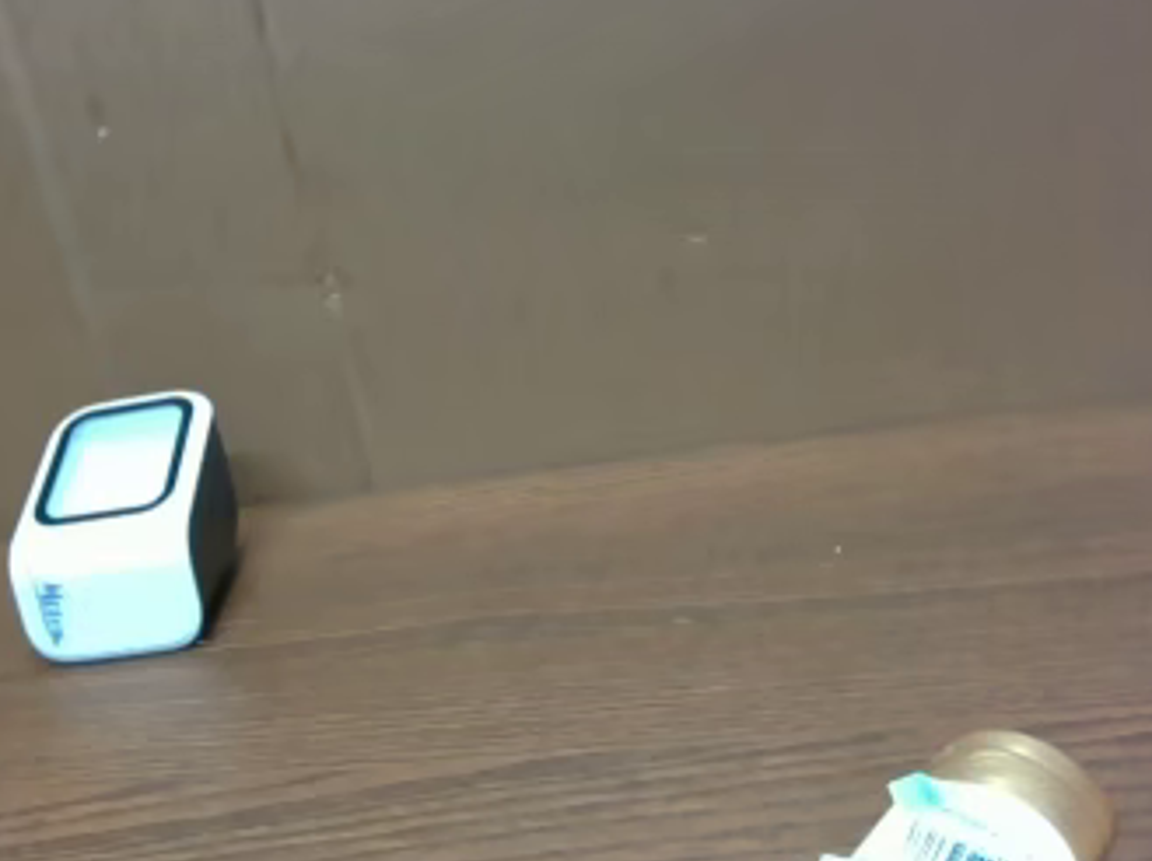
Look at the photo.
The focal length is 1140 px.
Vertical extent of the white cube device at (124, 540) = 8.6 cm
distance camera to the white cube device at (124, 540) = 51.3 cm
